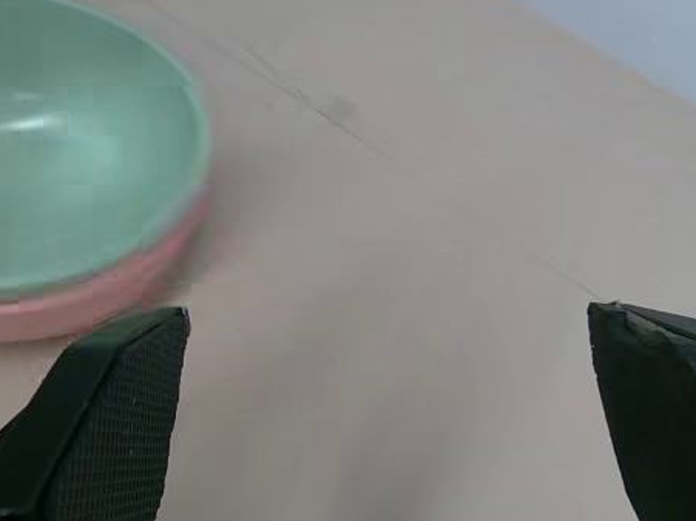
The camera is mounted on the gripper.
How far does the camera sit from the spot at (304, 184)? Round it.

~0.34 m

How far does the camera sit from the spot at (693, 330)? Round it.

~0.08 m

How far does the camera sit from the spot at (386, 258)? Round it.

~0.32 m

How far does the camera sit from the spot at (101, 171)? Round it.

~0.28 m

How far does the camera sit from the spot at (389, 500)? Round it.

~0.23 m

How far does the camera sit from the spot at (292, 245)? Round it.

~0.30 m

